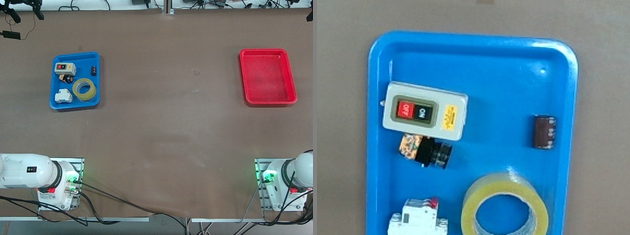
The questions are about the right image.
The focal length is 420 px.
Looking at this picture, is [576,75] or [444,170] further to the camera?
[444,170]

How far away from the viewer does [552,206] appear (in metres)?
0.568

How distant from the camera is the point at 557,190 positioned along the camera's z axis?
0.560 meters

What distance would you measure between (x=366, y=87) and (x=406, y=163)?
4.54 inches

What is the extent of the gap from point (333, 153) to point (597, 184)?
370mm

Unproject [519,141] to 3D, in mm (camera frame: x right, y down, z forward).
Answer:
(62, 34, 580)

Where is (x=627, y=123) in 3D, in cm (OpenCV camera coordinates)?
(20.8, 0.8, 57.9)

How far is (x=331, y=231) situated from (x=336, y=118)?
0.532 ft

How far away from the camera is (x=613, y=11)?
0.563 m

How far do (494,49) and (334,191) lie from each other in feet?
0.960

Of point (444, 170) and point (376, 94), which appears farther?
point (444, 170)

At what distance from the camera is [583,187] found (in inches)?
23.16

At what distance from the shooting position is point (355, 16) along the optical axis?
21.95 inches

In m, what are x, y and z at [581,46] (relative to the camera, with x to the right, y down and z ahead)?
(0.141, -0.092, 0.567)

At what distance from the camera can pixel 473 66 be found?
56.8cm

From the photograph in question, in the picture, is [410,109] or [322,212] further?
[322,212]

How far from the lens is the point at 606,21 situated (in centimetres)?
56.4

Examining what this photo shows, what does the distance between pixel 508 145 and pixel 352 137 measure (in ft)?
0.701

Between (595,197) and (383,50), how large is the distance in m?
0.349

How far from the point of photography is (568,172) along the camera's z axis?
1.825 feet

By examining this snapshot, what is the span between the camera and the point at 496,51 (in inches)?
21.92
